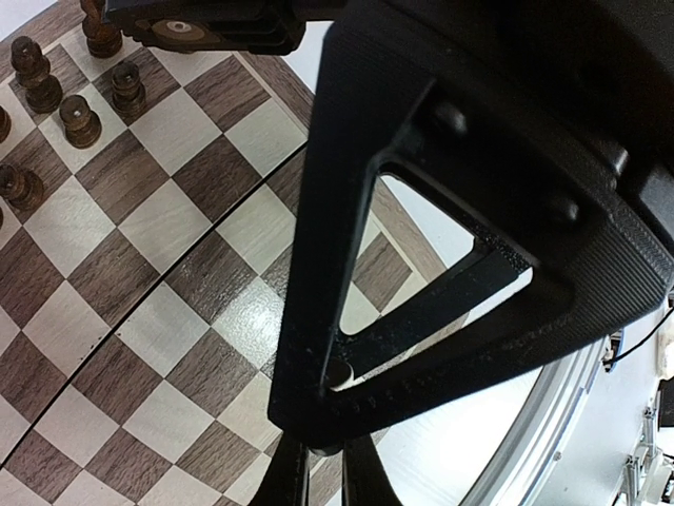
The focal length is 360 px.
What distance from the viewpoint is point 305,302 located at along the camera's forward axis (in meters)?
0.066

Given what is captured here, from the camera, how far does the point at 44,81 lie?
0.099m

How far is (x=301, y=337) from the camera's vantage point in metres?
0.068

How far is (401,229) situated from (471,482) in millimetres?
240

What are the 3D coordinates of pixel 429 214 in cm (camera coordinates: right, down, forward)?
(6.8, -2.2, 23.2)

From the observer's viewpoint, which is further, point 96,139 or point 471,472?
point 471,472

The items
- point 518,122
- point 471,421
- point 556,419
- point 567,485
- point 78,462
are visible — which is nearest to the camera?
point 518,122

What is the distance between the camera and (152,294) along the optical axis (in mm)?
134

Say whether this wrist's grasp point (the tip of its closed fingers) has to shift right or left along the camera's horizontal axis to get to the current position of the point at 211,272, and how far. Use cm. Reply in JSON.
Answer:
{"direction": "left", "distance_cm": 4.9}

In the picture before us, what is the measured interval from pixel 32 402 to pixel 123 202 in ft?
0.314

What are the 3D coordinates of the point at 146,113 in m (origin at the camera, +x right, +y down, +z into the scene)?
(-0.078, -0.058, 0.135)

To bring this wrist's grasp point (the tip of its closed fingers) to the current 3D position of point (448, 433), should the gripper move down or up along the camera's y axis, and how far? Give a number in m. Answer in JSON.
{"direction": "down", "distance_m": 0.089}

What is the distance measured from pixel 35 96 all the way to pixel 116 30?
44 millimetres

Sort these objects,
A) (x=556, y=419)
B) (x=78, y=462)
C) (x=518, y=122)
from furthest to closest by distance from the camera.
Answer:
(x=556, y=419) > (x=78, y=462) > (x=518, y=122)

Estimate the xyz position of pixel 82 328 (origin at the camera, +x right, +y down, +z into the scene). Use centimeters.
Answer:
(-9.9, 3.3, 11.9)

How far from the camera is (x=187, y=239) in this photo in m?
0.141

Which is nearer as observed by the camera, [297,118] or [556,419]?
[297,118]

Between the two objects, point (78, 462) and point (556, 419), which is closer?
point (78, 462)

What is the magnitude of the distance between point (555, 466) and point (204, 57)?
485mm

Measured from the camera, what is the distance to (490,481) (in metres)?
0.262

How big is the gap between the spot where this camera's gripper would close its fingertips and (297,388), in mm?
32

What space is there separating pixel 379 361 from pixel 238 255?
0.083 m

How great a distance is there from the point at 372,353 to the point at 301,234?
46 millimetres

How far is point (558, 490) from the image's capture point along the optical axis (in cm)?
31.1

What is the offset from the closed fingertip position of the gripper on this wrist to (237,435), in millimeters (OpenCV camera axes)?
(-41, 34, 53)

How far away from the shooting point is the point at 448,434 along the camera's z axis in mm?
237

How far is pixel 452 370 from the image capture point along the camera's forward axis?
0.059 meters
